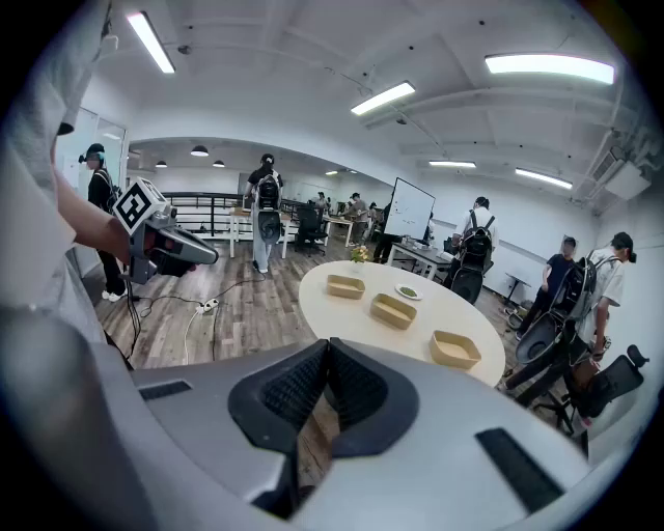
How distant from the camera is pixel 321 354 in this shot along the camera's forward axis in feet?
0.31

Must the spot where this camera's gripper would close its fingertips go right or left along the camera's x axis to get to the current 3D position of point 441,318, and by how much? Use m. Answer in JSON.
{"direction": "right", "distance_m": 0.482}

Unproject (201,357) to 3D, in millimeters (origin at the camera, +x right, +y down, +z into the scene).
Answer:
(-925, 666, 815)

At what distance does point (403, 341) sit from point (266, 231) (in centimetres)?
203.6

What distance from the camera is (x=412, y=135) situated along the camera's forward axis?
3208 millimetres

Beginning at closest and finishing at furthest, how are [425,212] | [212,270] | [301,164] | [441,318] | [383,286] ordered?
1. [441,318]
2. [383,286]
3. [212,270]
4. [425,212]
5. [301,164]

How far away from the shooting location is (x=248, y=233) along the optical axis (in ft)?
10.77

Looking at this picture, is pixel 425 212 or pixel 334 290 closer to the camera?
pixel 334 290

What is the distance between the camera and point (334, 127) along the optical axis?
3250 mm

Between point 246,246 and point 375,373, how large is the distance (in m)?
3.46

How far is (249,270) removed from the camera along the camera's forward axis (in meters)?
2.14

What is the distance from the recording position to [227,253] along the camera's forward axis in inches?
98.08

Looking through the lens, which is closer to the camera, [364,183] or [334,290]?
[334,290]

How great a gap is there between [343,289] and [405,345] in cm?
29.7

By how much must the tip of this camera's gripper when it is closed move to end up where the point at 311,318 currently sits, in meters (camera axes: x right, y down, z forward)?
(-0.057, 0.119, 0.359)

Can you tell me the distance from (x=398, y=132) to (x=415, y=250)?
361.4 cm

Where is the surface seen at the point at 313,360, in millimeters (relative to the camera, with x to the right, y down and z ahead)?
(-12, 60, 87)

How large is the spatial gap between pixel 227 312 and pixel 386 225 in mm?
2431

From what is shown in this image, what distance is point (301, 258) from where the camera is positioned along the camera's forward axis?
9.786ft

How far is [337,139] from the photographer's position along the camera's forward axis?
344.9 cm

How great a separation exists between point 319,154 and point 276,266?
9.886 ft

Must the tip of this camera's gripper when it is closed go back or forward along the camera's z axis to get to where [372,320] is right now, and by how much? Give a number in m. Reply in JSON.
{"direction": "forward", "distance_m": 0.404}

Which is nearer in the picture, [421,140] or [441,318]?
[441,318]

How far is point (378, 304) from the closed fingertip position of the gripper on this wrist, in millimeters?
545

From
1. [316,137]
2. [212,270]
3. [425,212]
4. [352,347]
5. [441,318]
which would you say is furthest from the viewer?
[316,137]

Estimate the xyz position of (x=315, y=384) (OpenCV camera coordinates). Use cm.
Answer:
(-1.1, 8.0, 8.8)

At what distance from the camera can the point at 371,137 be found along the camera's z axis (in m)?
3.73
